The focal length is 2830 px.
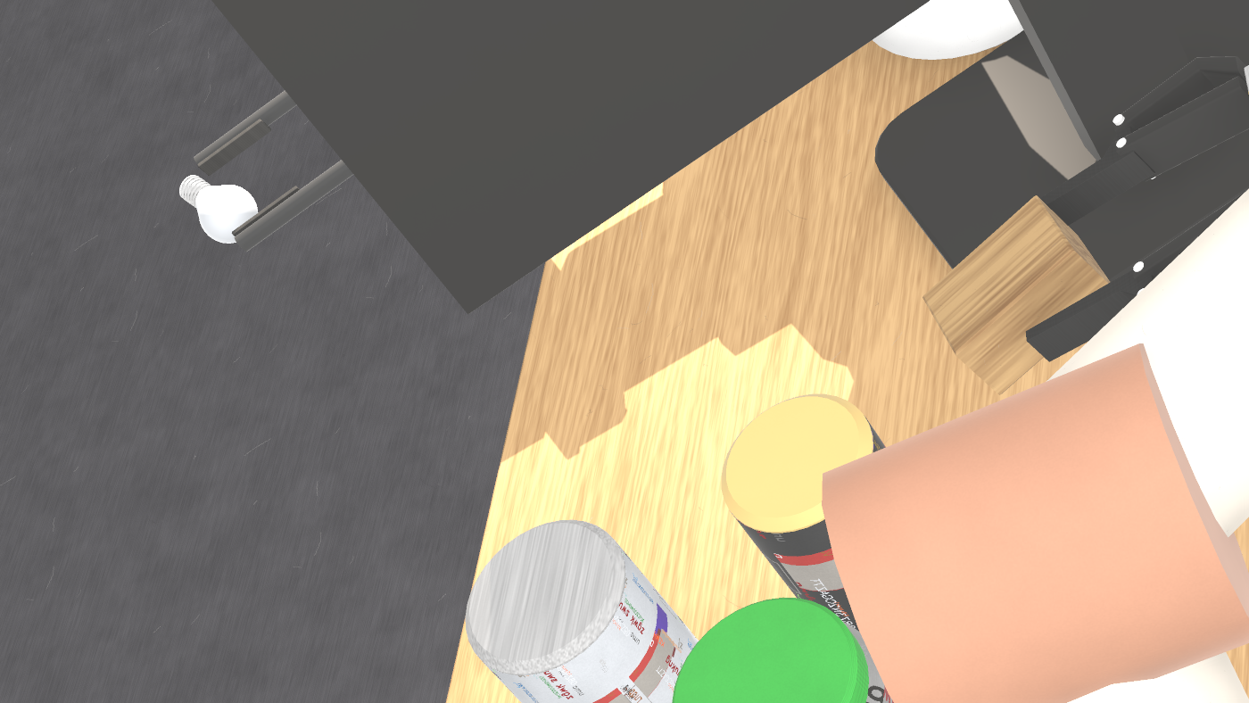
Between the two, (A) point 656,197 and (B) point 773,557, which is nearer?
(B) point 773,557

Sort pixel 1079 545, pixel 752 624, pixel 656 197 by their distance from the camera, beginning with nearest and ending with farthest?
pixel 1079 545
pixel 752 624
pixel 656 197

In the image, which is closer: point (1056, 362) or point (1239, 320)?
point (1239, 320)

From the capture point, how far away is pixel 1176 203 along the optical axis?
1.27 metres

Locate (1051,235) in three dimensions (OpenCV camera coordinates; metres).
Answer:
(0.168, -0.045, 1.114)

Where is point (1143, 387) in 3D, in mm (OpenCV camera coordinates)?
(152, 11, 830)

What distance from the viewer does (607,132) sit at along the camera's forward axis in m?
1.21

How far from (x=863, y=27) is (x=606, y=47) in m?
0.12

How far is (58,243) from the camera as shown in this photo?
3.17m

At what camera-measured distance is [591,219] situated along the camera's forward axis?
123.7cm

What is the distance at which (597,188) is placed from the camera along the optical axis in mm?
1228

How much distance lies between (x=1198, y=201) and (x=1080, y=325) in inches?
7.88

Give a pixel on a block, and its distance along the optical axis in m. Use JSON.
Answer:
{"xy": [1012, 292], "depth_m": 1.111}

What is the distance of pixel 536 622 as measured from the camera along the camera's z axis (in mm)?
1158

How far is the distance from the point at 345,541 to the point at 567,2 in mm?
1576

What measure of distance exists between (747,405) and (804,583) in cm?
19.2

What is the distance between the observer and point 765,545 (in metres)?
1.13

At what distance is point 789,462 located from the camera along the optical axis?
44.53 inches
